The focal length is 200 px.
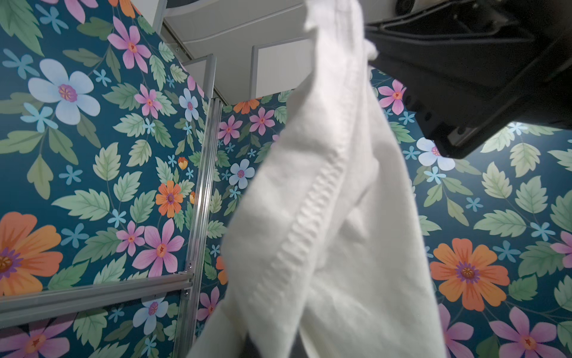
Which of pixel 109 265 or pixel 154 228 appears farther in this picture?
pixel 154 228

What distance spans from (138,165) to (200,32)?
5.406 ft

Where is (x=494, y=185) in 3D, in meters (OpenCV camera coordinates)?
(0.449, 0.007, 0.406)

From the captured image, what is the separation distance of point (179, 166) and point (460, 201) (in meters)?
0.665

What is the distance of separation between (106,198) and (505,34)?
510 millimetres

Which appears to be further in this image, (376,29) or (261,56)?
(261,56)

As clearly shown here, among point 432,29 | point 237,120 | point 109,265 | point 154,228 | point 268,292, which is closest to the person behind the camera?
point 268,292

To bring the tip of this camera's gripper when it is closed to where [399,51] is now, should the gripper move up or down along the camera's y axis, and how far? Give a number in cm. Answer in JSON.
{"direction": "up", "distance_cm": 11.8}

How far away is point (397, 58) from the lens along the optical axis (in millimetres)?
113

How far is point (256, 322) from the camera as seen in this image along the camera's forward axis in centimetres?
6.2

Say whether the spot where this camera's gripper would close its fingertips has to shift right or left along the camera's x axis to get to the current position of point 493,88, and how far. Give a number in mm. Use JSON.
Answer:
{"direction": "right", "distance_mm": 115}

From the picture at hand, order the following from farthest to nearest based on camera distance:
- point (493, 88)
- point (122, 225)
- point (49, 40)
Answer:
point (122, 225)
point (49, 40)
point (493, 88)

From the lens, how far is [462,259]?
0.393 metres

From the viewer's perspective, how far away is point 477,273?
1.250 ft

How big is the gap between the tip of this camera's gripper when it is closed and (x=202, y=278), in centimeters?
54.0

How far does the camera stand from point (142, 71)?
1.471 feet

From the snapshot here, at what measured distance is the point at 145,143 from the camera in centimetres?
44.8

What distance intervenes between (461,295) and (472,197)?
7.16 inches

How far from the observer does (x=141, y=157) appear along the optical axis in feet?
1.441

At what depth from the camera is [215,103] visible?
702 mm

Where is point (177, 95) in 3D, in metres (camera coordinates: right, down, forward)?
(-0.266, -0.221, 0.548)

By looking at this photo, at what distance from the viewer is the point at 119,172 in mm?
391

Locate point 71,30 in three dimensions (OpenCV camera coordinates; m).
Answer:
(-0.332, -0.231, 0.327)

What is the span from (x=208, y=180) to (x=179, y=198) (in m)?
0.110

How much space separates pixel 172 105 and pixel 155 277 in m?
0.396

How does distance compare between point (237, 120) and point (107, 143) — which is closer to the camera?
point (107, 143)

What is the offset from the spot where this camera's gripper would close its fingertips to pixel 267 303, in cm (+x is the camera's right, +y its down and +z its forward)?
(-0.2, -1.5, -3.0)
